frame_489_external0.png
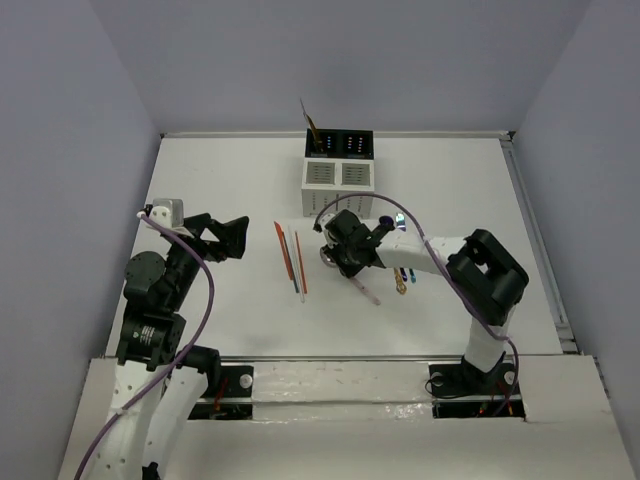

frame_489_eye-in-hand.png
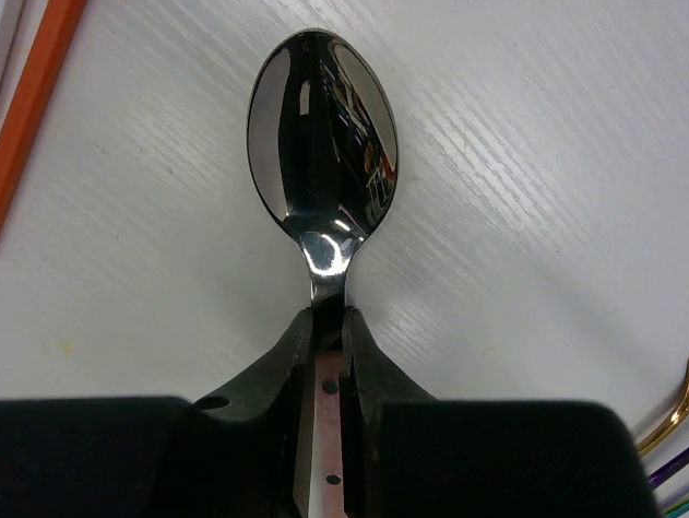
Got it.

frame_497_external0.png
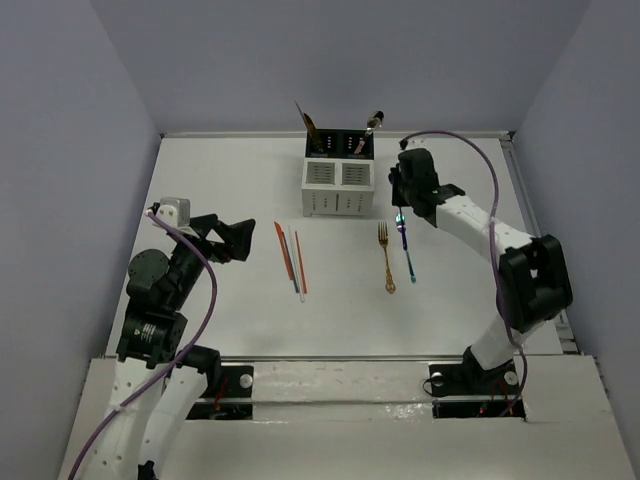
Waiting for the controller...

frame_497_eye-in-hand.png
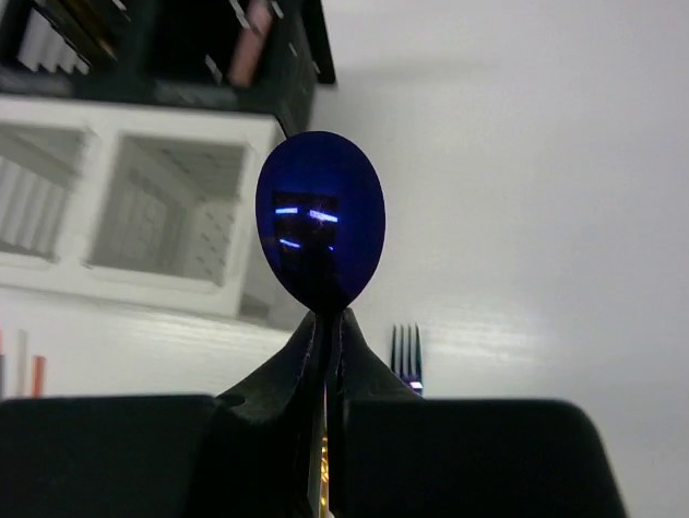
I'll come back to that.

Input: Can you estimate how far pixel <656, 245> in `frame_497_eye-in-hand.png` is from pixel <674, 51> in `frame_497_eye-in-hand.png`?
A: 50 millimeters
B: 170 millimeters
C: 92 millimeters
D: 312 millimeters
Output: B
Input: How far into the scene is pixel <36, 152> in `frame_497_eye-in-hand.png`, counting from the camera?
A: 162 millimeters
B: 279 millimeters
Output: B
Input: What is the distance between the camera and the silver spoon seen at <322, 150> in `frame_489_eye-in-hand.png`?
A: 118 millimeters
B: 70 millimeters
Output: A
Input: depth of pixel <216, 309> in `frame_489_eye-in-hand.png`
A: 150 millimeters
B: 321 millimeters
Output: A
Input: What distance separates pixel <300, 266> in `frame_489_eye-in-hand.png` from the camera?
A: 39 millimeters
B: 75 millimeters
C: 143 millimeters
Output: C
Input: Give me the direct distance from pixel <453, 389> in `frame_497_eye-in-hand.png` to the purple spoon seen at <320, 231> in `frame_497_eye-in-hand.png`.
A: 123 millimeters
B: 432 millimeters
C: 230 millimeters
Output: C
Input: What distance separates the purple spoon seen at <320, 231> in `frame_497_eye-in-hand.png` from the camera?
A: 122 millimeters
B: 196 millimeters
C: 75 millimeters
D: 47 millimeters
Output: A
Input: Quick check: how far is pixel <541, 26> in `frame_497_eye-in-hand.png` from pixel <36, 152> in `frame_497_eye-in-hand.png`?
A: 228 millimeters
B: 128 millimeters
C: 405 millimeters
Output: C
